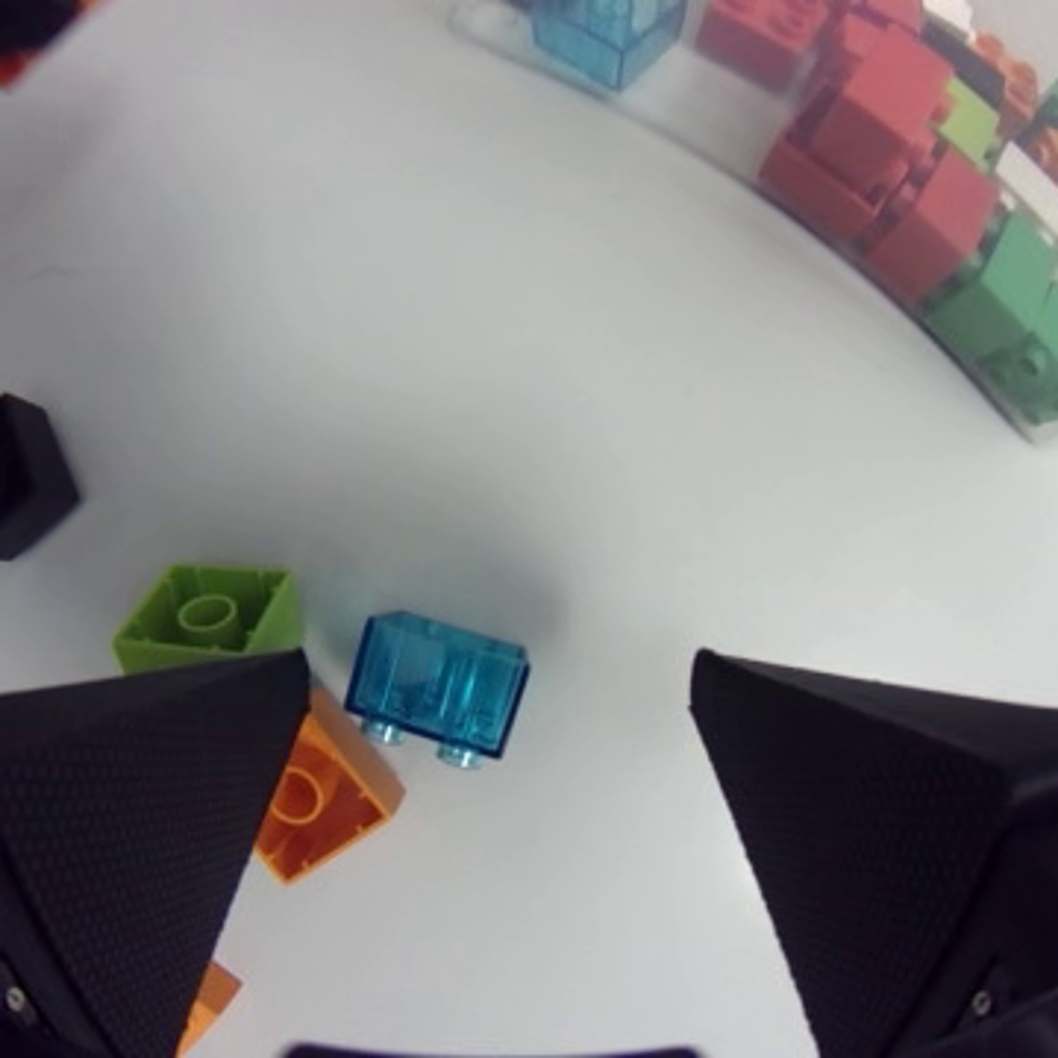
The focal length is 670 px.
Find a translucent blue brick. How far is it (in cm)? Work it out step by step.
Pixel: (439, 677)
Endpoints: (357, 665), (514, 713)
Size in the image = sqrt((514 - 357)**2 + (713 - 665)**2) = 164 px
Physical size ~ 3.0 cm
Depth = focal length * physical size / size in the image = 670 * 3.0 / 164 = 12.3 cm
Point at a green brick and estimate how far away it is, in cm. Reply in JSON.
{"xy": [983, 318], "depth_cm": 13.3}
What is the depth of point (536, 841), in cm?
14.3
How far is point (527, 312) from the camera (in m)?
0.160
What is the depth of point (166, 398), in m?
0.158
